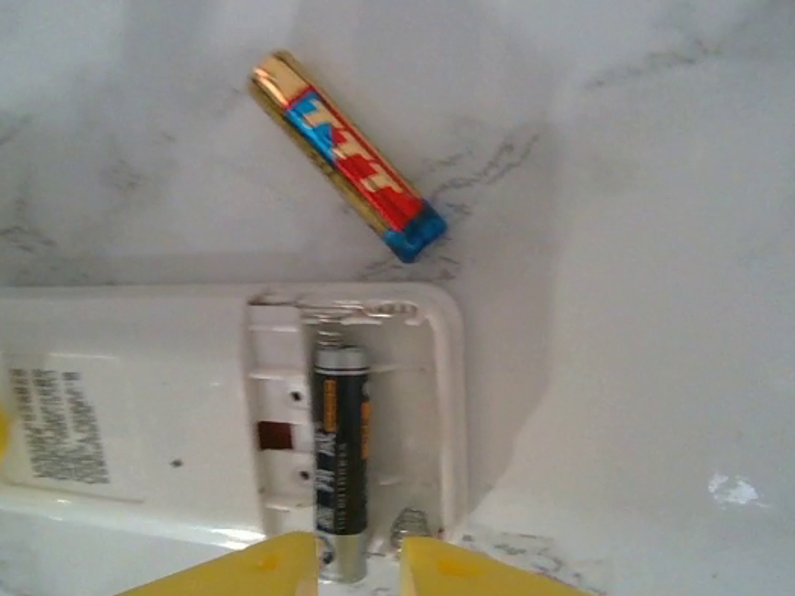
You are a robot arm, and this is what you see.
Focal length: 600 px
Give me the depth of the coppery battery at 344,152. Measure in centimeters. 9.9cm
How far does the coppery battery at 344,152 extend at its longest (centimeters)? 4.2cm
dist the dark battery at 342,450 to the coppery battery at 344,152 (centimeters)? 5.1cm
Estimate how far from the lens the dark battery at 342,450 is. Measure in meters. 0.106m
